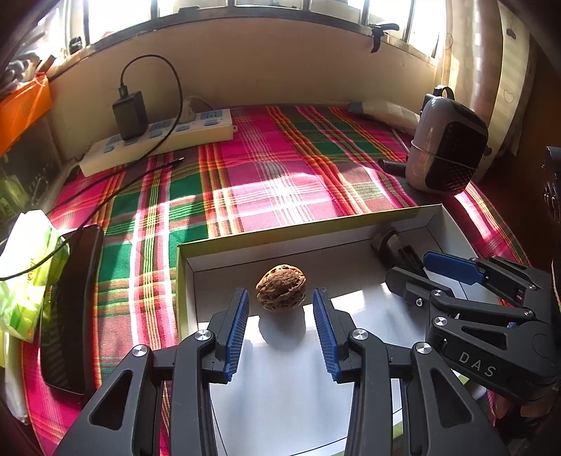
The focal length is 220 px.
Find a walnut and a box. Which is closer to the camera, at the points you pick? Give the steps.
Walnut: pixel (281, 290), depth: about 12.6 cm
Box: pixel (281, 404), depth: about 10.3 cm
Comparison: 10.3 < 12.6
Closer to the camera: box
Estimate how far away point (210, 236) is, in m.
0.176
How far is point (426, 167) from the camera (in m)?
0.205
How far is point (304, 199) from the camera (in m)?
0.211
